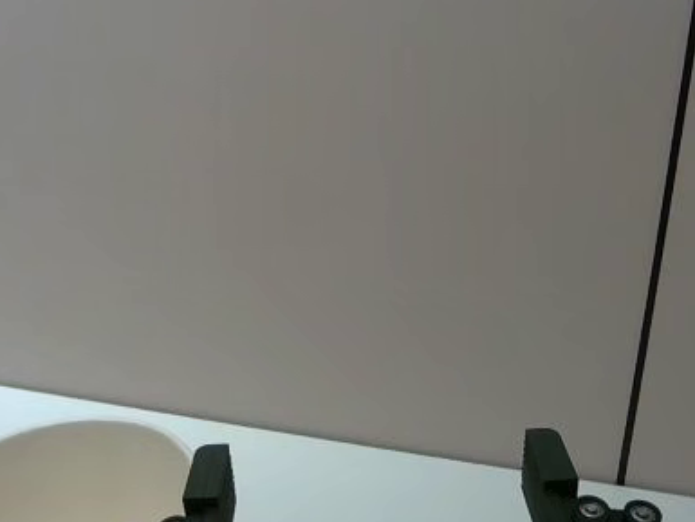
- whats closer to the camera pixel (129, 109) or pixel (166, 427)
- Pixel (129, 109)
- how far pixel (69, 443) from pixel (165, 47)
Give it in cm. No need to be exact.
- 22 centimeters
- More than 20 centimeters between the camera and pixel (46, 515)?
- Yes
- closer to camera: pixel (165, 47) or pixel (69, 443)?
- Pixel (69, 443)
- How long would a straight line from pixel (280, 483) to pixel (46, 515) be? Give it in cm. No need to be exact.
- 17 centimeters
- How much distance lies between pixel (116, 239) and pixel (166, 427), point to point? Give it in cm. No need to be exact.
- 13 centimeters
